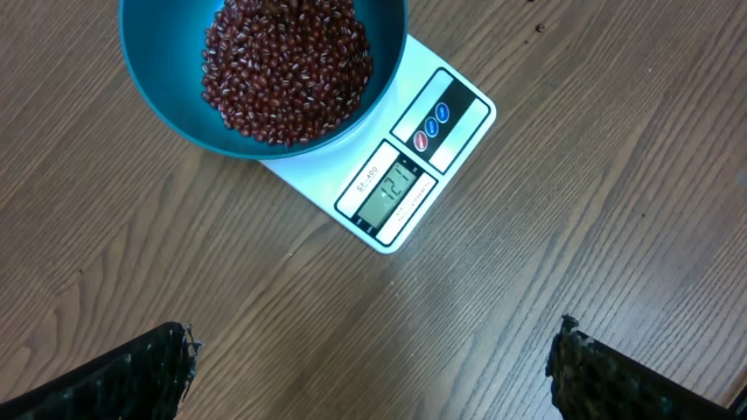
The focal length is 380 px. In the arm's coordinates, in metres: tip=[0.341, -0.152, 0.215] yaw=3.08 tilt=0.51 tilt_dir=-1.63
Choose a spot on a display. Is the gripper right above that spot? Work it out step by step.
Display: at (385, 198)
Where the gripper would land: (374, 265)
Gap right in the picture: about 0.009 m
Gap up in the picture: about 0.054 m
Picture right, in the arm's axes = (cos(yaw), sin(yaw)) = (cos(3.08), sin(3.08)) = (-0.998, 0.062)
Picture up, in the arm's axes = (-sin(yaw), cos(yaw)) = (-0.062, -0.998)
Move = gap right * picture right + gap up * picture up = 0.009 * (-0.998, 0.062) + 0.054 * (-0.062, -0.998) = (-0.012, -0.053) m
Target = tip + move = (0.341, -0.152) + (-0.012, -0.053) = (0.329, -0.205) m
Length of the move = sqrt((-0.012)^2 + (-0.053)^2) = 0.054 m
Lined up (within 0.02 m)? 0.054 >= 0.02, so no
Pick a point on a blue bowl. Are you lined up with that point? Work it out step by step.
Blue bowl: at (165, 25)
Where the gripper would land: (374, 265)
Gap right in the picture: about -0.139 m
Gap up in the picture: about 0.164 m
Picture right, in the arm's axes = (cos(yaw), sin(yaw)) = (cos(3.08), sin(3.08)) = (-0.998, 0.062)
Picture up, in the arm's axes = (-sin(yaw), cos(yaw)) = (-0.062, -0.998)
Move = gap right * picture right + gap up * picture up = -0.139 * (-0.998, 0.062) + 0.164 * (-0.062, -0.998) = (0.129, -0.172) m
Target = tip + move = (0.341, -0.152) + (0.129, -0.172) = (0.470, -0.324) m
Length of the move = sqrt(0.129^2 + (-0.172)^2) = 0.215 m
Lined up (within 0.02 m)? 0.215 >= 0.02, so no
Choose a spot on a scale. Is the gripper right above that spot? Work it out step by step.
Scale: at (375, 179)
Where the gripper would land: (374, 265)
Gap right in the picture: about 0.001 m
Gap up in the picture: about 0.069 m
Picture right, in the arm's axes = (cos(yaw), sin(yaw)) = (cos(3.08), sin(3.08)) = (-0.998, 0.062)
Picture up, in the arm's axes = (-sin(yaw), cos(yaw)) = (-0.062, -0.998)
Move = gap right * picture right + gap up * picture up = 0.001 * (-0.998, 0.062) + 0.069 * (-0.062, -0.998) = (-0.005, -0.069) m
Target = tip + move = (0.341, -0.152) + (-0.005, -0.069) = (0.336, -0.221) m
Length of the move = sqrt((-0.005)^2 + (-0.069)^2) = 0.069 m
Lined up (within 0.02 m)? 0.069 >= 0.02, so no
